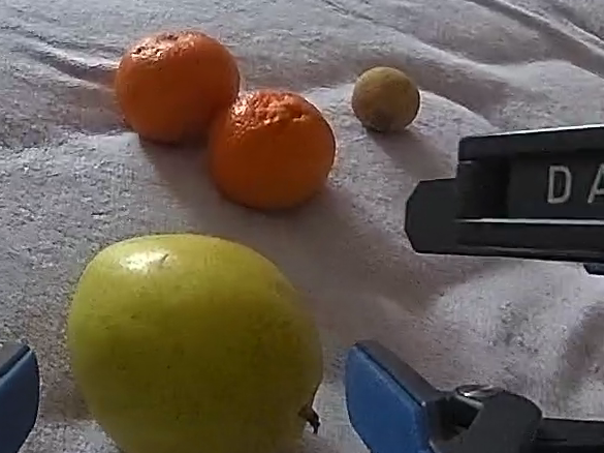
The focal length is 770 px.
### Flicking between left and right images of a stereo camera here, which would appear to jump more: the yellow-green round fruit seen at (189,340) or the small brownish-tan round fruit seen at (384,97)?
the yellow-green round fruit

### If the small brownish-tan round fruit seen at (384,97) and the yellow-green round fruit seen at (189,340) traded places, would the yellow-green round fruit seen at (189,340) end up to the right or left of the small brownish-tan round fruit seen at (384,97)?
right

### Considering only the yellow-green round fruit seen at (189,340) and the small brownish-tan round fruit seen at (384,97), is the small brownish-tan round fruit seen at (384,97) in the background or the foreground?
the background

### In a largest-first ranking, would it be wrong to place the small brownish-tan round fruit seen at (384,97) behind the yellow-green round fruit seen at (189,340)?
no

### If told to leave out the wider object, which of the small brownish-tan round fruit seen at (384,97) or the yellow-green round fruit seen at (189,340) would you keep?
the small brownish-tan round fruit

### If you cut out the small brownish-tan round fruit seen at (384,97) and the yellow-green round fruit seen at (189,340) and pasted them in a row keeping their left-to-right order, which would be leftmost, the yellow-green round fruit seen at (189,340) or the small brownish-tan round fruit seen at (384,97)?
the yellow-green round fruit

